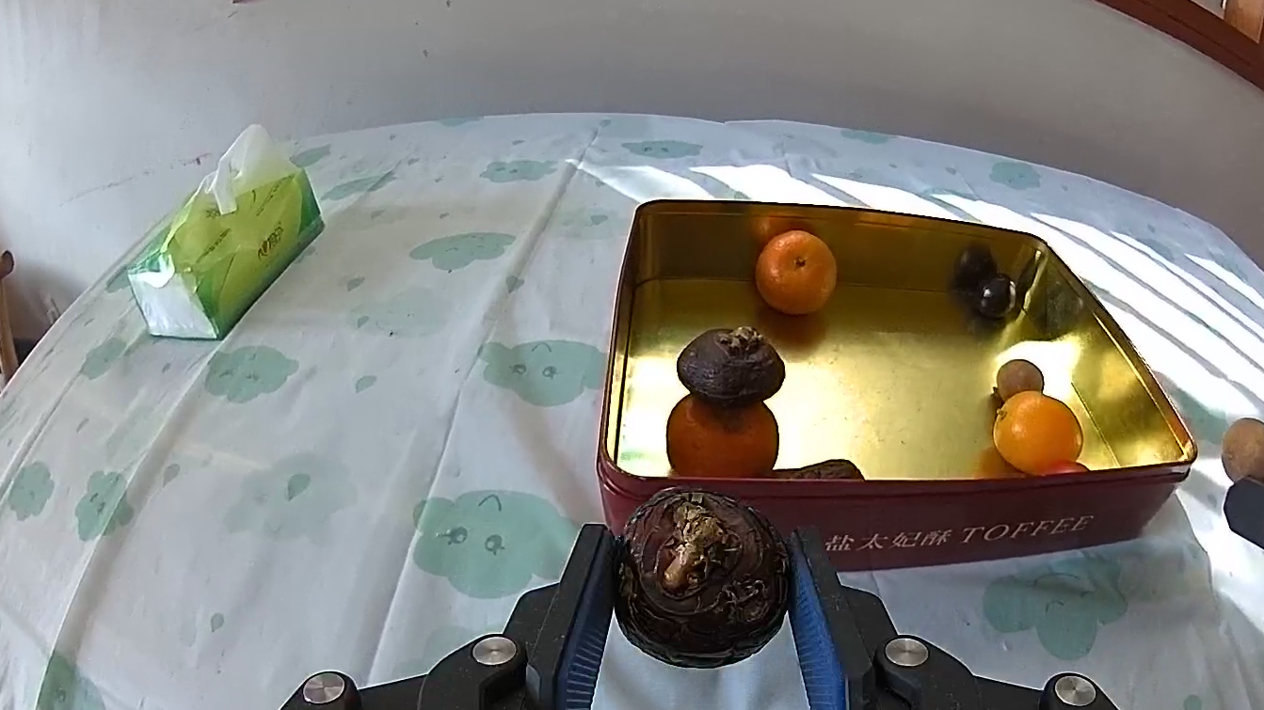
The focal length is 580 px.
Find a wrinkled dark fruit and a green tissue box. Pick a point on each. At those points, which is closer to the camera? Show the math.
Wrinkled dark fruit: at (729, 366), depth ≈ 19.0 cm
Green tissue box: at (225, 252), depth ≈ 26.3 cm
Depths: 19.0 < 26.3
Closer to the camera: wrinkled dark fruit
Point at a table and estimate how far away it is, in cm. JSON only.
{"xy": [272, 507], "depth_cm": 19.2}
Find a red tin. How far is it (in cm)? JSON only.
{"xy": [884, 534], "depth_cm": 17.6}
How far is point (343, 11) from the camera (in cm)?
53.5
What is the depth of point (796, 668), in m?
0.165
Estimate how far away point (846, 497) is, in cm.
16.1
